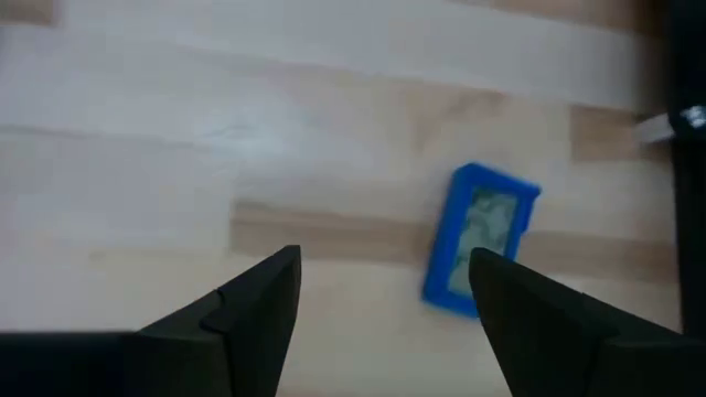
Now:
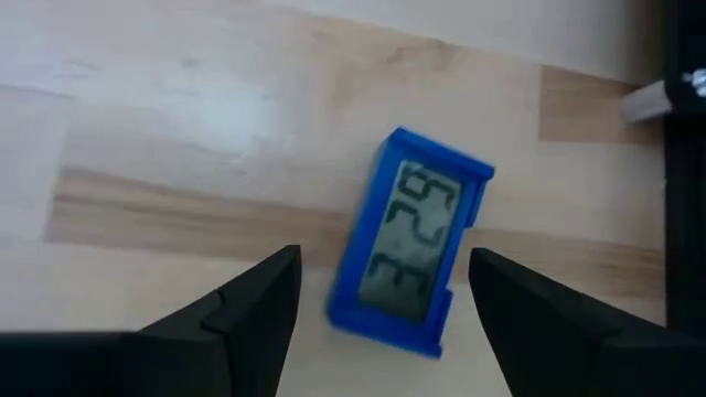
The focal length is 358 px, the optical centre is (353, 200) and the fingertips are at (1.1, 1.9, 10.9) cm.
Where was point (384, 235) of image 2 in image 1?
[463, 241]
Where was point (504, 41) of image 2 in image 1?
[540, 87]
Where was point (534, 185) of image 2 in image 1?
[570, 196]
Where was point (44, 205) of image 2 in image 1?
[226, 227]
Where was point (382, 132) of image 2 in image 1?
[454, 162]
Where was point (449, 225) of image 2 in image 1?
[509, 231]
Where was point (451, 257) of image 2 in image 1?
[512, 254]
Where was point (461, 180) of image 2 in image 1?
[516, 198]
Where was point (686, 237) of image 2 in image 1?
[693, 233]
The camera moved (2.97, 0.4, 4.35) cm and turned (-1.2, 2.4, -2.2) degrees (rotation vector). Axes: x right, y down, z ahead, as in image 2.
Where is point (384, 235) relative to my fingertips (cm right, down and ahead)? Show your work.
In image 1: (463, 241)
Lens distortion: small
Corrected for the turn = (463, 241) rotated by (1.2, -2.4, 2.2) degrees = (445, 237)
Disparity in x = 445 - 384 = 61 px
Pixels from centre = 445 - 353 = 92 px
Depth = (focal length * move right - pixels from centre * move ahead) / disparity = (358 * 2.97 - 92 * 4.35) / 61 = (1063.26 - 400.2) / 61 = 663.06 / 61 = 10.9 cm
Right of the camera = (x - centre x) * depth / focal length = (384 - 353) * 10.9 / 358 = 0.9 cm
Down from the camera = (y - centre y) * depth / focal length = (235 - 200) * 10.9 / 358 = 1.1 cm
From the fingertips = (right, down, depth) - fingertips = (0.9, 1.1, 10.9) - (1.1, 1.9, 10.9) = (-0.2, -0.8, 0.0) cm
Would the fingertips close on that exact spot? yes
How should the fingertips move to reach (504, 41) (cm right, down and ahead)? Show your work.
In image 1: (540, 87)
Lens distortion: small
Corrected for the turn = (540, 87) rotated by (1.2, -2.4, 2.2) degrees = (527, 88)
Disparity in y = 88 - 41 = 47 px
Pixels from centre = 88 - 200 = -112 px
Depth = (focal length * move down - pixels from centre * move ahead) / disparity = (358 * 0.4 - (-112) * 4.35) / 47 = (143.2 - (-487.2)) / 47 = 630.4 / 47 = 13.4 cm
Right of the camera = (x - centre x) * depth / focal length = (504 - 353) * 13.4 / 358 = 5.7 cm
Down from the camera = (y - centre y) * depth / focal length = (41 - 200) * 13.4 / 358 = -6.0 cm
From the fingertips = (right, down, depth) - fingertips = (5.7, -6.0, 13.4) - (1.1, 1.9, 10.9) = (4.6, -7.9, 2.5) cm
Would the fingertips close on that exact spot? no
